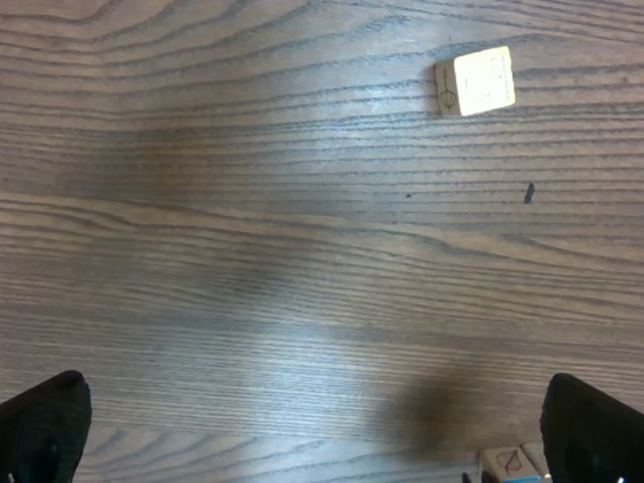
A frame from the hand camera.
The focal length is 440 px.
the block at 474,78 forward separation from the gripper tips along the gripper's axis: 168 millimetres
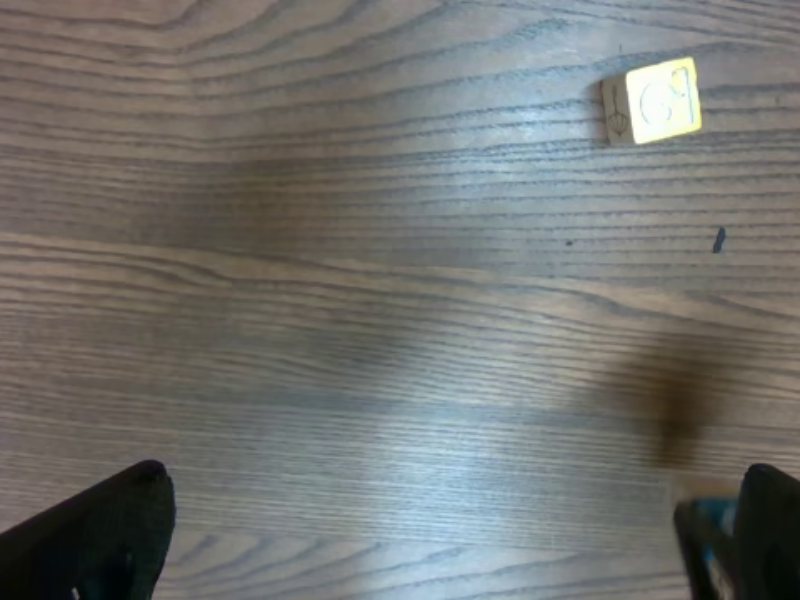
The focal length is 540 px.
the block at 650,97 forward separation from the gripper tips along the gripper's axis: 168 millimetres
